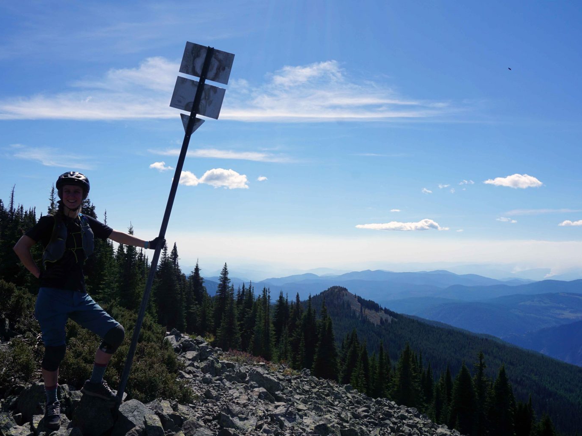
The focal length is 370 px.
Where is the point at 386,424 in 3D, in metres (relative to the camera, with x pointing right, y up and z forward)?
(4.04, -8.78, 15.86)

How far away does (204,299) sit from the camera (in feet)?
224

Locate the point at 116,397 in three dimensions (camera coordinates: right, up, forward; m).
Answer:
(-2.76, -2.84, 5.83)

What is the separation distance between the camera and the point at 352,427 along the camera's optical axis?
11949mm

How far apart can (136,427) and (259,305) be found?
64374 millimetres

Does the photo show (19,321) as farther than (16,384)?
Yes

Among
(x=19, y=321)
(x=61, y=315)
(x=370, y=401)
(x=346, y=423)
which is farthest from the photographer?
(x=370, y=401)

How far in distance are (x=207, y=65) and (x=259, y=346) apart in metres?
58.2

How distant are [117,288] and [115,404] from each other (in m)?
35.6

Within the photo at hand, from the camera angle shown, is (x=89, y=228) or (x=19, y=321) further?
(x=19, y=321)

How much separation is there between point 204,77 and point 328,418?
10896 millimetres

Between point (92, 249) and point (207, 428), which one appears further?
point (207, 428)

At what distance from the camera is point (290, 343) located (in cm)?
6850

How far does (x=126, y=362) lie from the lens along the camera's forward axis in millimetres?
5932

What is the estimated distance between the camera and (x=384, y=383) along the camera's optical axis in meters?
64.7

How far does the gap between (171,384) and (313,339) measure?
59806mm

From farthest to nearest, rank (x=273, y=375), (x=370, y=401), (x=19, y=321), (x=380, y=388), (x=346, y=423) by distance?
(x=380, y=388) > (x=370, y=401) > (x=273, y=375) > (x=346, y=423) > (x=19, y=321)

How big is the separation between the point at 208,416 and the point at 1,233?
55.6 m

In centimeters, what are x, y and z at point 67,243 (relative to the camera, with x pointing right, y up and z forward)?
(-307, -35, 506)

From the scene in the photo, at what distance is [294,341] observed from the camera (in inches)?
2641

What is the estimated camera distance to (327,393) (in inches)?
691

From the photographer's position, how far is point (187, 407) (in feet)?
26.5

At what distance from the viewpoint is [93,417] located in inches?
220
